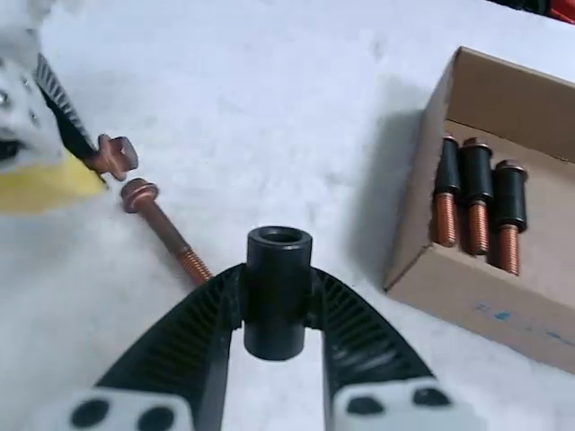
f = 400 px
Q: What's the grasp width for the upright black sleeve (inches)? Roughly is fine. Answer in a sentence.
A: Measured across, the upright black sleeve comes to 1 inch.
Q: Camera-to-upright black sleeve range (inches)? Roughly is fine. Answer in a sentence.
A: The distance between the camera and the upright black sleeve comes out to 5 inches.
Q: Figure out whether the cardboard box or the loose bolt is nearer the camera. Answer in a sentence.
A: Out of the loose bolt and the cardboard box, closest to the camera is the cardboard box.
